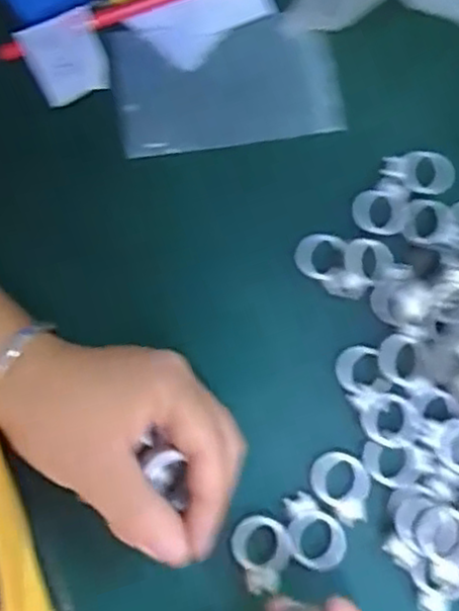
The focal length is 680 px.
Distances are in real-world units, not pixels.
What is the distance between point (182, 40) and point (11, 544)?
0.28m

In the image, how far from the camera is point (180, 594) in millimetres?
387

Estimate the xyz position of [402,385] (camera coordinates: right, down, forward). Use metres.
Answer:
(0.092, 0.041, 0.358)

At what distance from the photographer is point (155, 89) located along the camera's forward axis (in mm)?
401

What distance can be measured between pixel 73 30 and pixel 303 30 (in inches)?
5.45

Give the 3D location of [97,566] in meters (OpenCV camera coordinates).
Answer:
(-0.065, 0.130, 0.380)

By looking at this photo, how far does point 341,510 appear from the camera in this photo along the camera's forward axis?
1.178ft

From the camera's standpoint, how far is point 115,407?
30.6 centimetres

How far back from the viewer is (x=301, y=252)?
0.38 metres

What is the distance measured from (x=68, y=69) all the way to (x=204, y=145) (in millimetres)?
90

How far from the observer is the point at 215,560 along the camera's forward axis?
1.289 ft

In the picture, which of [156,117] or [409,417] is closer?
[409,417]

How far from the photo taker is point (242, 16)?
398mm

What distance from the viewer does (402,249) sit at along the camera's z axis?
14.86 inches

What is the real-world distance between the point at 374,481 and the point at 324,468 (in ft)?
0.09

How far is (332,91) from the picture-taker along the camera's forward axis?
1.289 feet

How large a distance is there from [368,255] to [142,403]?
14.7cm

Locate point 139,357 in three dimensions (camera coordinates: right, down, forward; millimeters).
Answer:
(-39, 21, 315)

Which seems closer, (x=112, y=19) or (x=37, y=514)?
(x=37, y=514)

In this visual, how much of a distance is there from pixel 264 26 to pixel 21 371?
0.24m

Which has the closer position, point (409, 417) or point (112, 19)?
point (409, 417)
